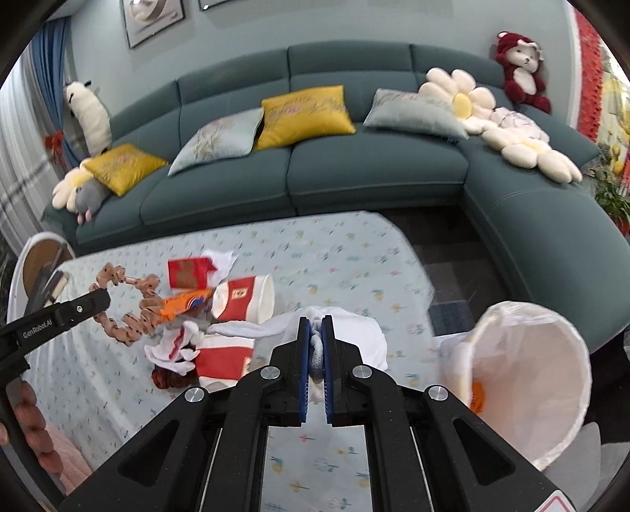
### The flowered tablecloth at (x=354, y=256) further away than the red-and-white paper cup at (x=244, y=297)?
yep

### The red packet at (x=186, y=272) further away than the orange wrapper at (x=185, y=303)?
yep

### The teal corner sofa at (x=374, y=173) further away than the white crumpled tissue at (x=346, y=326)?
yep

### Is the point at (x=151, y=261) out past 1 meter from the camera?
nope

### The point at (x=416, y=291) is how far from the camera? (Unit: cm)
34.3

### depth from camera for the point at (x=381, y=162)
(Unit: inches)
31.1

